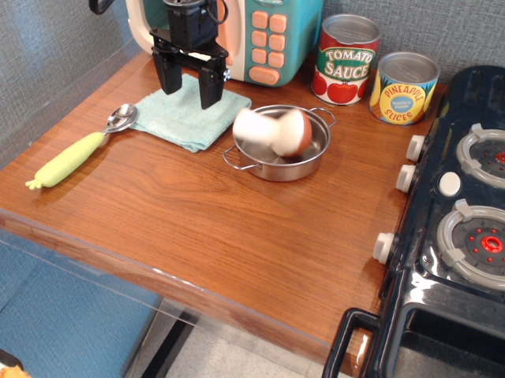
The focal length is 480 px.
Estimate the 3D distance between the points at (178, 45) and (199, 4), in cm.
4.9
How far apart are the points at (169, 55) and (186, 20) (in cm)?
6.2
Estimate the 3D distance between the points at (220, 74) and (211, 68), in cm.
1.1
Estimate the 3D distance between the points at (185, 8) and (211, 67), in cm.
6.0
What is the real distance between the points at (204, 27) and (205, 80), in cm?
5.3
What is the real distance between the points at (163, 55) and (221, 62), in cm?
7.5
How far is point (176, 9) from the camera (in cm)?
46.6
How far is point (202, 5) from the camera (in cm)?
47.2
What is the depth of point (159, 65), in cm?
52.2
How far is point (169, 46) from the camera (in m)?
0.52
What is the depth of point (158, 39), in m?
0.52
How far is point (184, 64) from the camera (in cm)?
51.2
